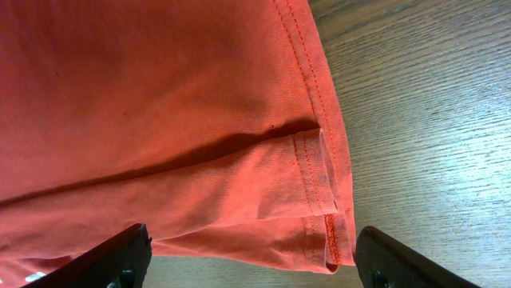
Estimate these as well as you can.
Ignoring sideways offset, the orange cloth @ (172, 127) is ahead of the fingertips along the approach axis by 9 cm.
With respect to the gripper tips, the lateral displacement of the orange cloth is 6 cm to the left.
